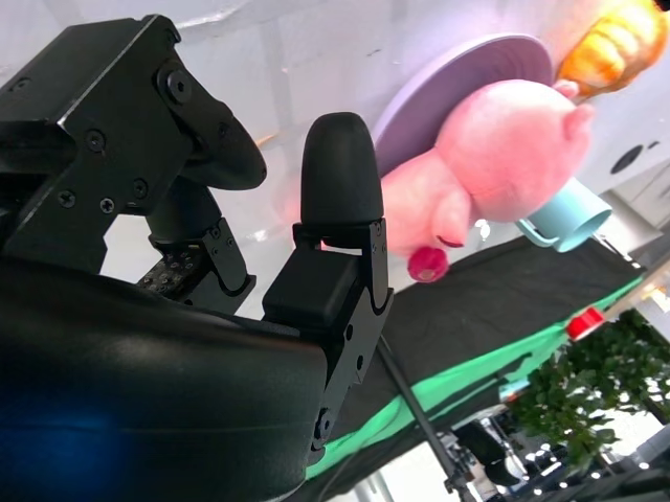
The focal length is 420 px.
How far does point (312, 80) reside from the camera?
254 mm

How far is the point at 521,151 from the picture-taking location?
280 millimetres

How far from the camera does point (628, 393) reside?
3.135m

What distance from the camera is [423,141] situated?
1.148 feet

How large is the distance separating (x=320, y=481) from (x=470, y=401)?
0.507 m

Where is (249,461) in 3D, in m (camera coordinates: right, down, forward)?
(-0.015, 0.036, 0.071)

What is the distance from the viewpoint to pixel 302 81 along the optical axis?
25.1cm

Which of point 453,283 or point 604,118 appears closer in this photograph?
point 604,118

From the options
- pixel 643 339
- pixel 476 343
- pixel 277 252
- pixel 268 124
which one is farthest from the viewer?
pixel 643 339

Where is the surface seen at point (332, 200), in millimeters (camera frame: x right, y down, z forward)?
(-2, -17, 131)

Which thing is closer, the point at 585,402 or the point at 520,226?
the point at 520,226

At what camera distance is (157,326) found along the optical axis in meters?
0.060

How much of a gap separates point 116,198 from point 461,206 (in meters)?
0.261

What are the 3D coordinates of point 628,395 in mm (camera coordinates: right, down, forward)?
(2237, 1094, 3139)

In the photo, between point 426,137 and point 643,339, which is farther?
point 643,339

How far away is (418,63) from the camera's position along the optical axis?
287 millimetres

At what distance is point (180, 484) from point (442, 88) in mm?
313

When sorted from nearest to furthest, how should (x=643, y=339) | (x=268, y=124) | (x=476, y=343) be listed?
(x=268, y=124) < (x=476, y=343) < (x=643, y=339)

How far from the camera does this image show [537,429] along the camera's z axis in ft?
10.925

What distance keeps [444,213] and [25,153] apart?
0.264 metres

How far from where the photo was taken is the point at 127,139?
7.5 centimetres

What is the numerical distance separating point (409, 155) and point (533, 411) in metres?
3.662

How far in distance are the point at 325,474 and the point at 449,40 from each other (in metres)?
0.932
